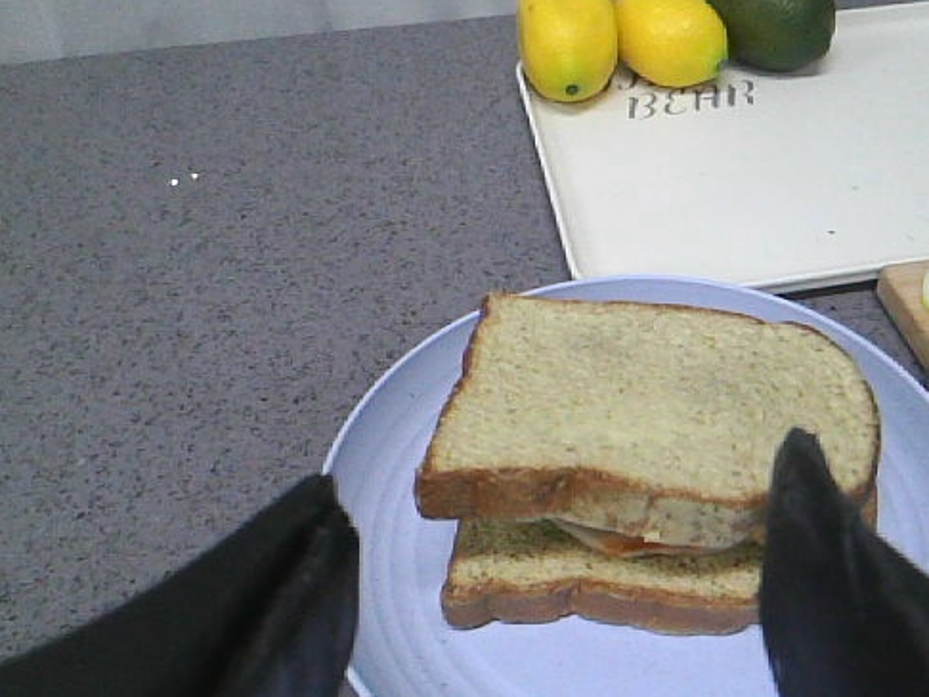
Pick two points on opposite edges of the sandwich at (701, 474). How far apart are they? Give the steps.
Real size: about 13.9 cm
Endpoints: (425, 456), (875, 486)
Size in the image = sqrt((875 - 425)^2 + (486 - 456)^2) = 451 px
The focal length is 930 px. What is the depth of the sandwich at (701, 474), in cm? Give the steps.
Distance from the camera = focal length * real size / size in the image = 930 * 13.9 / 451 = 28.7 cm
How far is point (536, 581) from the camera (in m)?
0.302
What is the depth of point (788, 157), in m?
0.522
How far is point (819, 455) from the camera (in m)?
0.115
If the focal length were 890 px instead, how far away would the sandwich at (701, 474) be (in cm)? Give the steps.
Distance from the camera = focal length * real size / size in the image = 890 * 13.9 / 451 = 27.4 cm
